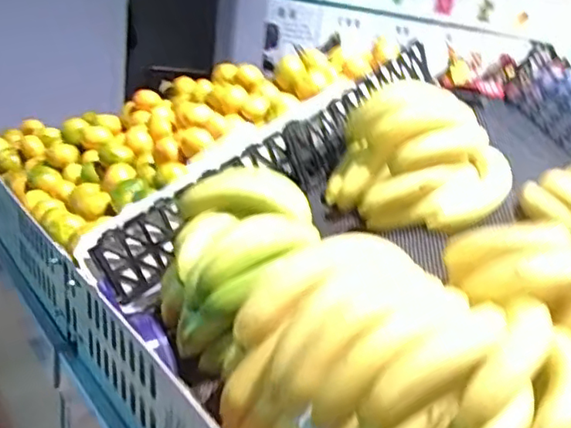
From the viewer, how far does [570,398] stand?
40.2 centimetres

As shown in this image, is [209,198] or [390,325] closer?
[390,325]

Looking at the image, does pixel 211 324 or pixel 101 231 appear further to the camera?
pixel 101 231

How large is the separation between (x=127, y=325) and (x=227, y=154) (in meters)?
0.32

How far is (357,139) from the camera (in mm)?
910

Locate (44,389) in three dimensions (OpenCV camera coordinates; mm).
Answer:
(-548, 400, 1368)

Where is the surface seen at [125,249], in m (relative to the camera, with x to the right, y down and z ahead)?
(-0.219, 0.049, 0.821)

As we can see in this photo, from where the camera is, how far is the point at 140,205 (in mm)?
818

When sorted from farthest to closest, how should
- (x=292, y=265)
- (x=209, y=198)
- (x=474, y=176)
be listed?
(x=474, y=176)
(x=209, y=198)
(x=292, y=265)

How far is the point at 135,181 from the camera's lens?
936 millimetres

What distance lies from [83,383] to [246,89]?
0.55 metres

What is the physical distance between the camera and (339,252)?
559 mm

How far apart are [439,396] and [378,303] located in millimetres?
85

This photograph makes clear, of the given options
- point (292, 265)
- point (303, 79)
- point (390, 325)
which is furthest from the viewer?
point (303, 79)

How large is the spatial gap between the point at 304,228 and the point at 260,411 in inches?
7.84

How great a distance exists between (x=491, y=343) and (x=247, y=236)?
0.33 meters

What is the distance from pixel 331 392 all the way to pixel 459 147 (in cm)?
44.4

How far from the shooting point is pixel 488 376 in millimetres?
416

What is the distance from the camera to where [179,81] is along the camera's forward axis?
1.15 m

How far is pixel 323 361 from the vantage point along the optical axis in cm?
46.7

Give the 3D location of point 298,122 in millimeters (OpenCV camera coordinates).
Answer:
(21, -145, 935)

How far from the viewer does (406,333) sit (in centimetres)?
44.3

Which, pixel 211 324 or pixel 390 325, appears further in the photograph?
pixel 211 324
